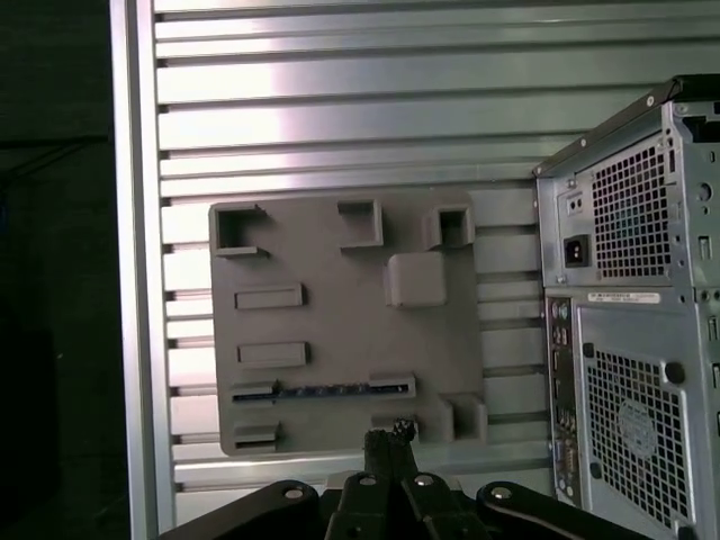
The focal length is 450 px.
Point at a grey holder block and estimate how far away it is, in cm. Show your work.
Pixel: (448, 225)
Edges: (423, 227), (474, 227)
Span in the image = 474 - 423 = 51 px
True span: about 4.0 cm
Distance from the camera = focal length * true span / span in the image = 450 * 4.0 / 51 = 35.3 cm
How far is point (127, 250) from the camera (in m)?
0.37
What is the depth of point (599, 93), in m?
0.38
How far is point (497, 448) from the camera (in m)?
0.37
